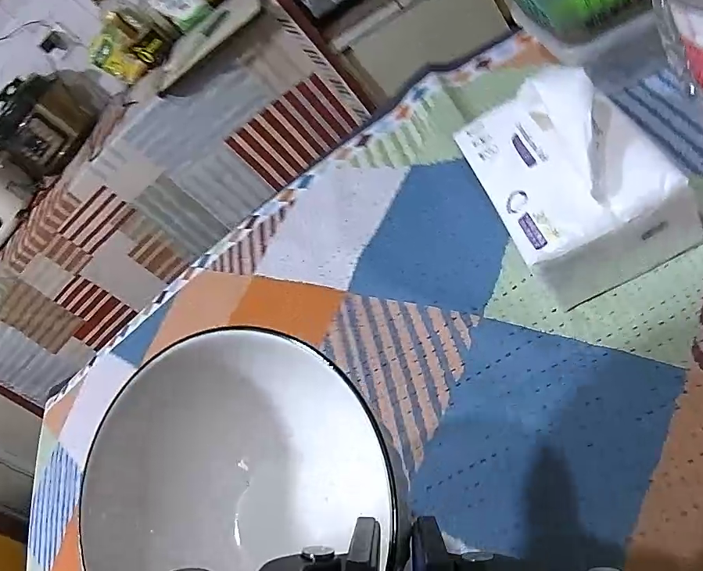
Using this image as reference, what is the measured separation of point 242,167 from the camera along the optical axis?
4.319 ft

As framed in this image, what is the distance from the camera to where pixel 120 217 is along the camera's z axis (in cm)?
133.3

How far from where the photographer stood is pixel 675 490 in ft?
0.689

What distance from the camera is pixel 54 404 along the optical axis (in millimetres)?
670

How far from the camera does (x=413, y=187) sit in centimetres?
44.2

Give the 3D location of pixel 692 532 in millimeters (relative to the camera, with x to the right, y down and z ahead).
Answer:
(141, 96, 195)

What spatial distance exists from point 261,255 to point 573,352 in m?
0.315

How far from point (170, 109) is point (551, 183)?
1086 mm

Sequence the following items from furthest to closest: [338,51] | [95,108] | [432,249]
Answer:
[95,108] → [338,51] → [432,249]

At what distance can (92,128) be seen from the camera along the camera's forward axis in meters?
1.468

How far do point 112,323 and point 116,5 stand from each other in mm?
869

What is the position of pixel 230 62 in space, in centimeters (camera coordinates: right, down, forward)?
(-25.3, -47.4, 114.3)

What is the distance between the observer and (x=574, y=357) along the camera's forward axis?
278 mm

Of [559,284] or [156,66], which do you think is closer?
[559,284]

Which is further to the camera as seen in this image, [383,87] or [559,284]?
[383,87]

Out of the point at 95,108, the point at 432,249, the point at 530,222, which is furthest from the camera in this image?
the point at 95,108

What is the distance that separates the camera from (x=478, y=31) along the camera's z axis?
3.865 feet

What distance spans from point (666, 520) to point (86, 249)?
142.1cm

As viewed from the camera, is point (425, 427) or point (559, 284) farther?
point (425, 427)

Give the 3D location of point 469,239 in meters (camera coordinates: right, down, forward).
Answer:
(0.075, -0.031, 0.372)

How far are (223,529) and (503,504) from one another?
14.1 cm

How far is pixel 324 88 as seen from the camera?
1.224m

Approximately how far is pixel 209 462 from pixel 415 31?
1165 millimetres
